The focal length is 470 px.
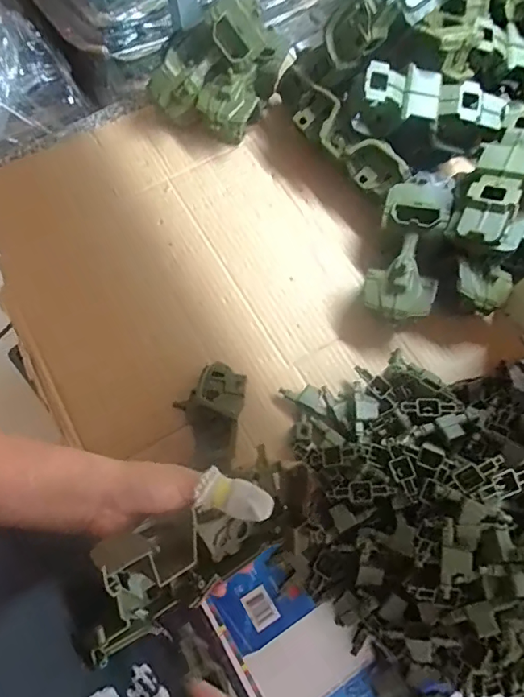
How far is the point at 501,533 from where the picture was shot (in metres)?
0.40

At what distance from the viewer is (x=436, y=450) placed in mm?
458

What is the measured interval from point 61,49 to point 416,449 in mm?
1292

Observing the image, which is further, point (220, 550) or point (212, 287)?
point (212, 287)

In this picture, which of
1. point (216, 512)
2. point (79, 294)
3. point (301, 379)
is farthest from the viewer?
point (79, 294)

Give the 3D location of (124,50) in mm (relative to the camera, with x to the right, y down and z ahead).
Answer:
(-315, -685, 1073)

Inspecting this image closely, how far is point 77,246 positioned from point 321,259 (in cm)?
32.3

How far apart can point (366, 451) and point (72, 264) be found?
441mm

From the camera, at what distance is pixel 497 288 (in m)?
0.53

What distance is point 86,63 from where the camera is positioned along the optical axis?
45.29 inches

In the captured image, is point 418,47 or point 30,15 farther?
point 30,15

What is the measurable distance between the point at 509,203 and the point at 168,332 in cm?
40.4

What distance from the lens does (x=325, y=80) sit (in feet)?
1.98

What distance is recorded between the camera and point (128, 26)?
1.02 metres

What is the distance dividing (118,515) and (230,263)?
38.0cm

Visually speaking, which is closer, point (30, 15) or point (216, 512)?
point (216, 512)

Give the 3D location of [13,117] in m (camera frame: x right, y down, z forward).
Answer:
(-0.620, -0.576, 1.166)

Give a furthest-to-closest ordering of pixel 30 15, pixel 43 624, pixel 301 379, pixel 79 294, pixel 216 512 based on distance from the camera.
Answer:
1. pixel 30 15
2. pixel 79 294
3. pixel 301 379
4. pixel 216 512
5. pixel 43 624

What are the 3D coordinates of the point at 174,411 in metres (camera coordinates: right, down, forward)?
(-0.102, 0.073, 0.543)

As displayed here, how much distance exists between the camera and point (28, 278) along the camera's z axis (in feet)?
2.03

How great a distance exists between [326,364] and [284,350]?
0.05 m

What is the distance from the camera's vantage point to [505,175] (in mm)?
498

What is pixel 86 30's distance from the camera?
105.0cm
